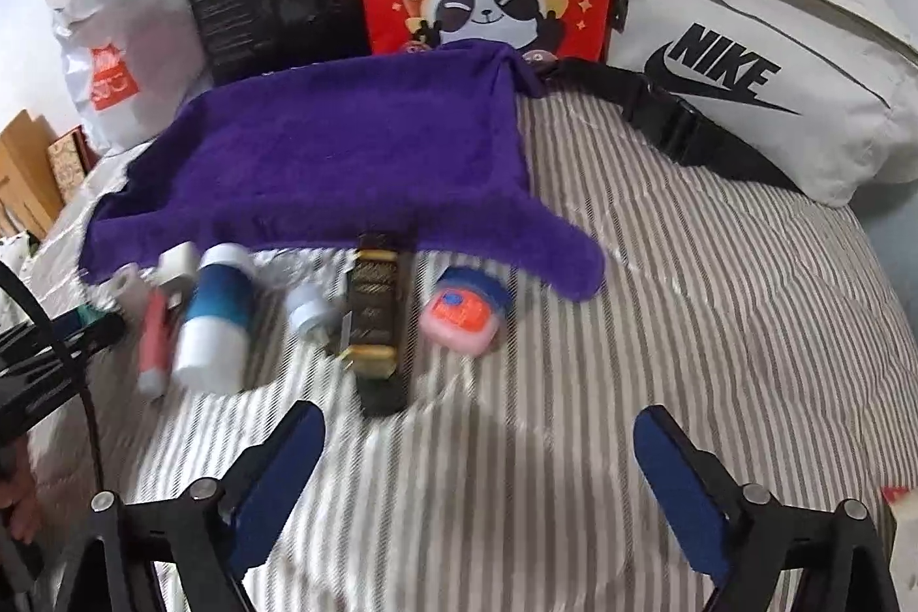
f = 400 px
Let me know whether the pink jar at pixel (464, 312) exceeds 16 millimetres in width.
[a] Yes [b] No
[a]
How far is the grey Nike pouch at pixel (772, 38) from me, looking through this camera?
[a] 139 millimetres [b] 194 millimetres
[b]
